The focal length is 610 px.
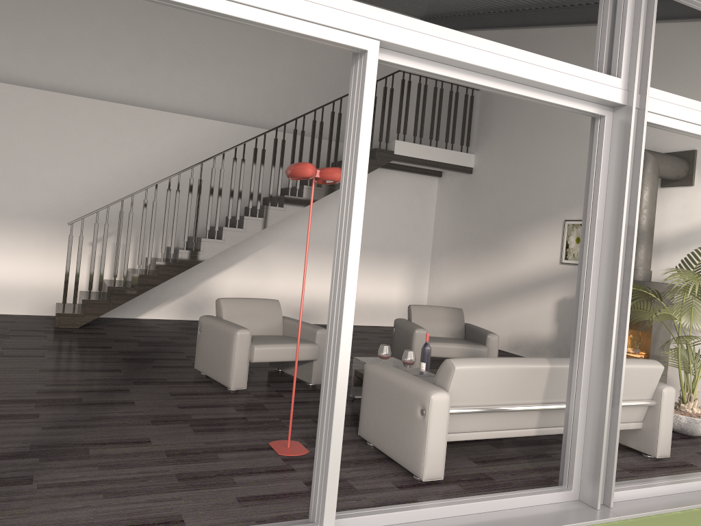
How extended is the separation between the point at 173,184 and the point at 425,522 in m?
6.96

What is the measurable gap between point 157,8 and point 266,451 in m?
8.11

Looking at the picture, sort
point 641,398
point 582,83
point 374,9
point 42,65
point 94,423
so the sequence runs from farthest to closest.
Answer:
point 42,65
point 641,398
point 94,423
point 582,83
point 374,9

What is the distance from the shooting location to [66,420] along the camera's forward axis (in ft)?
13.1

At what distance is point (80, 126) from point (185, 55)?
7.68ft

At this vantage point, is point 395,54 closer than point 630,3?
Yes

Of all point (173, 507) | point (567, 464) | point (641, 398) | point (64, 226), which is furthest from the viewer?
point (64, 226)

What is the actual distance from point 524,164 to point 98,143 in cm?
604

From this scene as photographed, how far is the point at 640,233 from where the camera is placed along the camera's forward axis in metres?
6.26

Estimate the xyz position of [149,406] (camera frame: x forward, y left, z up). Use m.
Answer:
(4.46, 1.48, -1.23)

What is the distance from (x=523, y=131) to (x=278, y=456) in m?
6.70

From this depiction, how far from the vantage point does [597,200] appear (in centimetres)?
338

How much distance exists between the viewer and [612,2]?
11.3 ft

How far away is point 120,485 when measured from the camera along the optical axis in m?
3.06

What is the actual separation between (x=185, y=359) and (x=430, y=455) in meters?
3.50

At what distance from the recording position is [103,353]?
6.15m

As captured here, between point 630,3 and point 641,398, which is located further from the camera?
point 641,398

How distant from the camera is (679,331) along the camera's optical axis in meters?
5.12

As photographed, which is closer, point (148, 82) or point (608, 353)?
point (608, 353)

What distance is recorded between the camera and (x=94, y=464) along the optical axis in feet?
10.8

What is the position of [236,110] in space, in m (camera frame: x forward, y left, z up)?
(10.23, 1.92, 2.17)

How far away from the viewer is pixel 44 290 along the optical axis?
816cm

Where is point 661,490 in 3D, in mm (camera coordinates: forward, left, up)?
(3562, -1827, -1474)
